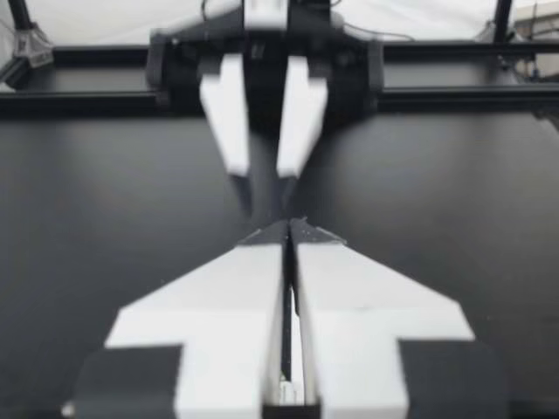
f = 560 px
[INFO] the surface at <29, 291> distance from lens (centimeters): 48.3
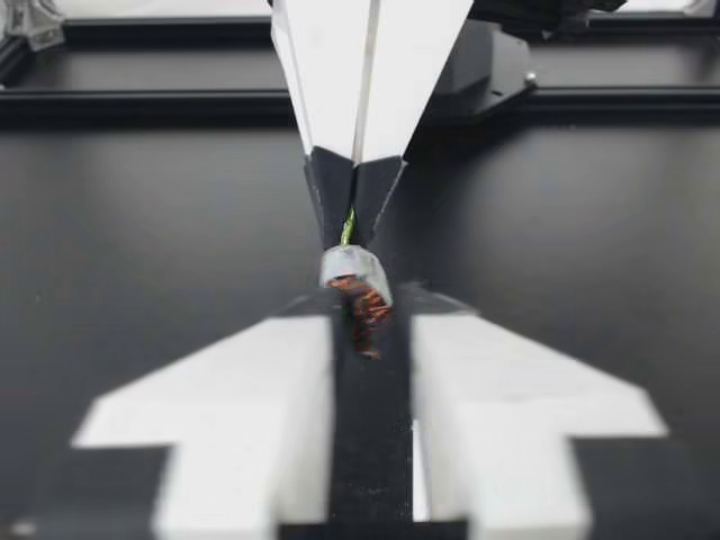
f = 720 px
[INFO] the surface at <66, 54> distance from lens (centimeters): 76.5
